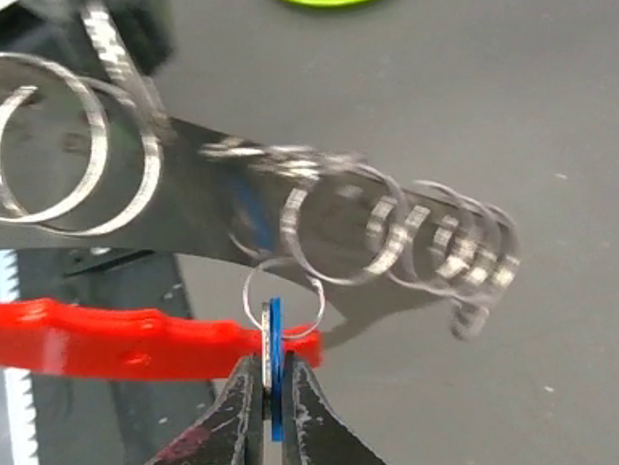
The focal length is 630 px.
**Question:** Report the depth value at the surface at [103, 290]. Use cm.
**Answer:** 44.1 cm

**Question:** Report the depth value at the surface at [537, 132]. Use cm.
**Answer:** 49.6 cm

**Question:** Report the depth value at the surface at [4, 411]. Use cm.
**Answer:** 39.1 cm

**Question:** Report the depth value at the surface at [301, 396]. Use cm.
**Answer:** 11.5 cm

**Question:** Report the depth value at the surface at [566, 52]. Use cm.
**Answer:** 54.6 cm

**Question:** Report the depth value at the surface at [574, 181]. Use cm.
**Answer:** 46.6 cm

